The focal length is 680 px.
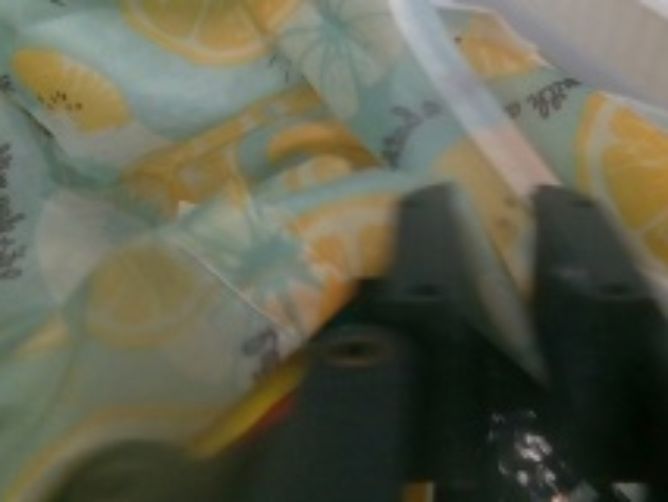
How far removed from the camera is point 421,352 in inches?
2.95

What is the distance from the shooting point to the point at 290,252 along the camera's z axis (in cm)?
12.3

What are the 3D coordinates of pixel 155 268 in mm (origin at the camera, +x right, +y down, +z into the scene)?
(-31, 3, 128)

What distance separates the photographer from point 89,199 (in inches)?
7.63

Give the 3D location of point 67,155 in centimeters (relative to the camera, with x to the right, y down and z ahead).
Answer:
(-6.9, -2.6, 19.0)

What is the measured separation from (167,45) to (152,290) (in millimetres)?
84

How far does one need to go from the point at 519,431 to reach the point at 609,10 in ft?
0.48

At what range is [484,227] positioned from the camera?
111 millimetres

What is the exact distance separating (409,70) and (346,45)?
2.4 cm

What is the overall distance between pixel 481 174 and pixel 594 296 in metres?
0.05

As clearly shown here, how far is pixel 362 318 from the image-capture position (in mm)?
79

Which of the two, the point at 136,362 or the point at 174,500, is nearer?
the point at 174,500

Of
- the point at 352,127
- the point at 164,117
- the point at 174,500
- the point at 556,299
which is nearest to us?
the point at 174,500

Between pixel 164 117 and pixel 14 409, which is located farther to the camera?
pixel 164 117

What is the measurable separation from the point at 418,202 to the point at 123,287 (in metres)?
0.06

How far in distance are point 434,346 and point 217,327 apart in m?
0.05

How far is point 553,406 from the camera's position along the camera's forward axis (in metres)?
0.08

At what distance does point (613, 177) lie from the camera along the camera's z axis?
0.13m

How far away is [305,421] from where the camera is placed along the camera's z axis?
62 mm

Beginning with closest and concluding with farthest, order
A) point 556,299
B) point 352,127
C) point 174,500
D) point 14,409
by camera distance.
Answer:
point 174,500 < point 556,299 < point 14,409 < point 352,127

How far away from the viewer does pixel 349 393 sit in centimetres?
6.5

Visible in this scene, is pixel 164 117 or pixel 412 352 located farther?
pixel 164 117

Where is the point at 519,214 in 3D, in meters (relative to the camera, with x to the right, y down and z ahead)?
(0.029, -0.006, 0.105)
